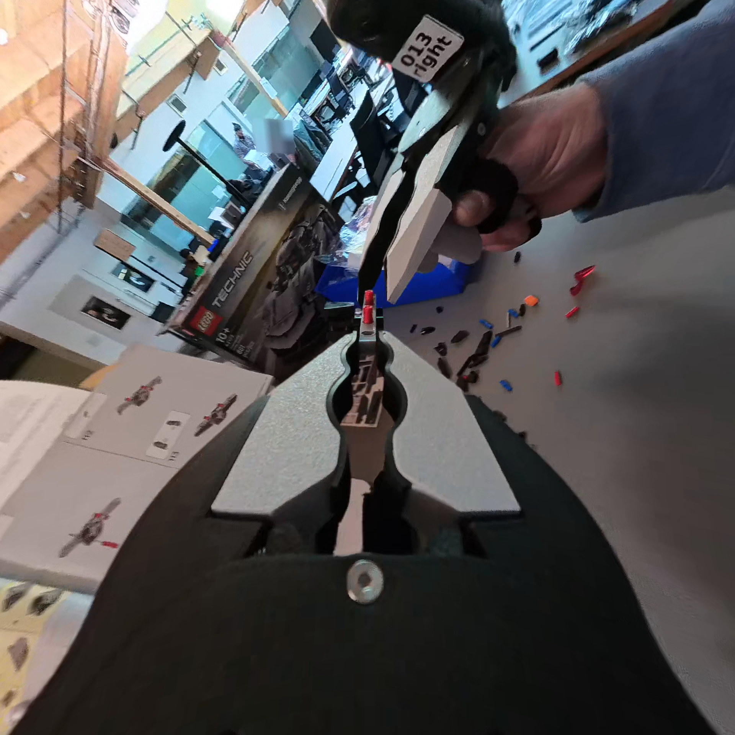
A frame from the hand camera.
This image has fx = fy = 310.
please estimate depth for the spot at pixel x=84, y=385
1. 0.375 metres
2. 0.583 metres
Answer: 1
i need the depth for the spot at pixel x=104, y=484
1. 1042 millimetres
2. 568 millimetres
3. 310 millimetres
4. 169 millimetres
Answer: 3
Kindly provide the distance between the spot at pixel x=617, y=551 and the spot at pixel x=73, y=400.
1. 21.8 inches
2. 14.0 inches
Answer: 1
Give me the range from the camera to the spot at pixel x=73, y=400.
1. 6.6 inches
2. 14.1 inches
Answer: 2
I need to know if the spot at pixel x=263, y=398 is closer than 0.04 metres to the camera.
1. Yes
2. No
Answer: 2
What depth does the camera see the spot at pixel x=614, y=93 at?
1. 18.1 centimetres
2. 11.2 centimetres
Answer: 1
